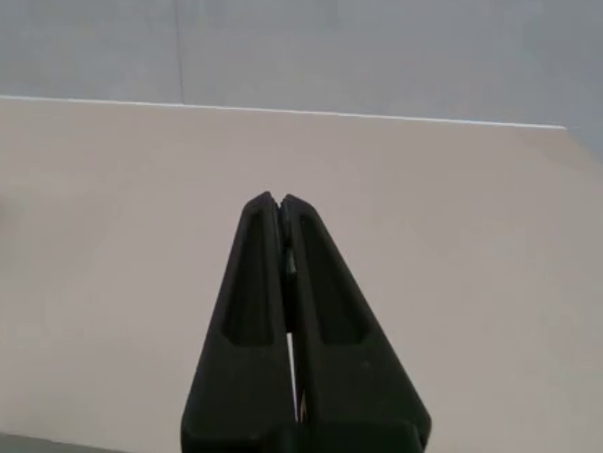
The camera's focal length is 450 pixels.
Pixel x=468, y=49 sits 70.1 centimeters from the camera.
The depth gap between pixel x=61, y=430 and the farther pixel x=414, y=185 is 22.3 centimeters.
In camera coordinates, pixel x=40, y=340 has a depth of 32.6 centimeters.
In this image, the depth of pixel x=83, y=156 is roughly 51.1 centimeters.
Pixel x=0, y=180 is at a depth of 46.8 centimeters.
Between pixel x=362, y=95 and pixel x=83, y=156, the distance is 44.5 centimeters.
